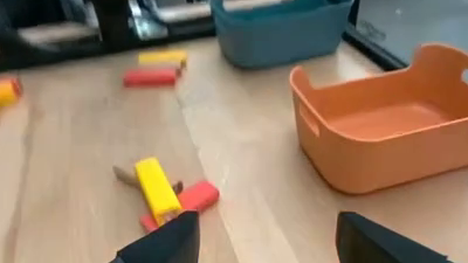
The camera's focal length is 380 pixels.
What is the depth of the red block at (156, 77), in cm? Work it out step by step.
Real size ~ 7.7 cm
Opposite edges: (124, 77), (177, 77)
Size in pixels = 177 - 124 = 53 px
Distance = focal length * real size / size in pixels = 380 * 7.7 / 53 = 55.2 cm
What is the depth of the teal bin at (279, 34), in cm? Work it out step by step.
Real size ~ 19.7 cm
Opposite edges: (217, 35), (349, 12)
Size in pixels = sqrt((349 - 217)**2 + (35 - 12)**2) = 134 px
Distance = focal length * real size / size in pixels = 380 * 19.7 / 134 = 55.9 cm
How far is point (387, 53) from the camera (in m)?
0.55
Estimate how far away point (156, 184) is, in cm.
34.8
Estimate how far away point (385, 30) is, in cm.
270.3
